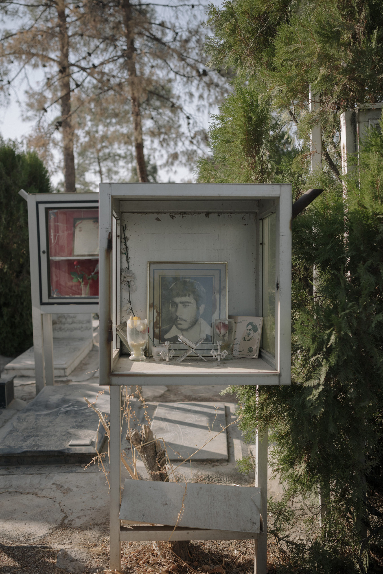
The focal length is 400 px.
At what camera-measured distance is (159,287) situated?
6.08ft

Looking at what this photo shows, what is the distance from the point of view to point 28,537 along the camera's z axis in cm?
216

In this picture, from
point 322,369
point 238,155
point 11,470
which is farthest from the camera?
point 11,470

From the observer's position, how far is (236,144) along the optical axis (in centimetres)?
205

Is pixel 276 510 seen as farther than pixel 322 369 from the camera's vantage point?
Yes

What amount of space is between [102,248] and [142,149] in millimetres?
6519

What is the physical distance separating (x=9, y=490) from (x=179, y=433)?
1363 mm

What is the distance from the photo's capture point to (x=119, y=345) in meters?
1.87

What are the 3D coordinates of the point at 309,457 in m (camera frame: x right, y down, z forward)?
(0.50, 0.72, 1.70)

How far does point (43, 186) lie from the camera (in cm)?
724

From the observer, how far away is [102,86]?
7199 millimetres

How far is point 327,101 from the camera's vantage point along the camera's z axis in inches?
68.4

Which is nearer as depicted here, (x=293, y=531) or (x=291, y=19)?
(x=291, y=19)

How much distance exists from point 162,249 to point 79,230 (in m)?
2.54

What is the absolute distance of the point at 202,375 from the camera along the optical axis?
1471 millimetres

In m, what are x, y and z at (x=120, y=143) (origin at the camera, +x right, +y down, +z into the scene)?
(-1.43, -2.88, 8.05)

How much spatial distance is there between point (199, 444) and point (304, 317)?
2.20 metres

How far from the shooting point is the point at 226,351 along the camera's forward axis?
5.65 ft

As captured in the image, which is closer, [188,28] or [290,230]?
[290,230]

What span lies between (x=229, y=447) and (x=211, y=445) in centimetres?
15

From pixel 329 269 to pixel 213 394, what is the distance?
11.5 feet

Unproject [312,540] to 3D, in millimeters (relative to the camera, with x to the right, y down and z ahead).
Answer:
(551, 1156, 1830)

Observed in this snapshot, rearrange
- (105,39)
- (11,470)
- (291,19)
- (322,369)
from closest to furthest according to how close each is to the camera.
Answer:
(322,369) < (291,19) < (11,470) < (105,39)
